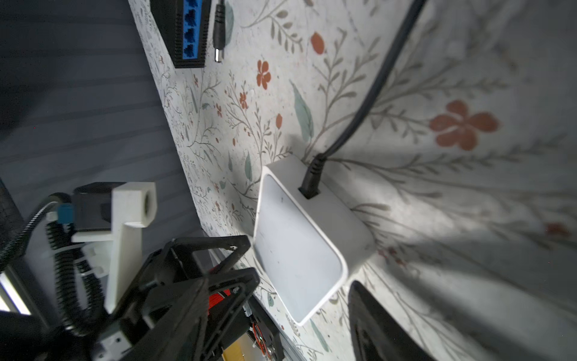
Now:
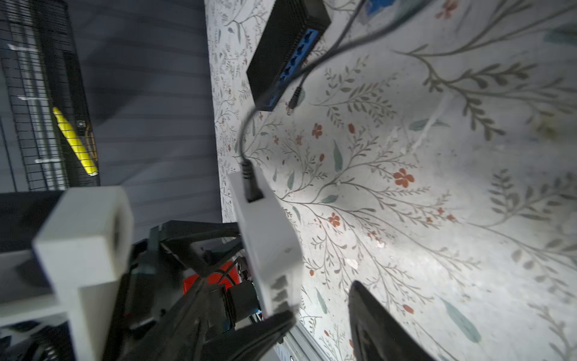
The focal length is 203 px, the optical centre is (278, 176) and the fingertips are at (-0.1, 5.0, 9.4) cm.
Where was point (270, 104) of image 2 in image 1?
[196, 55]
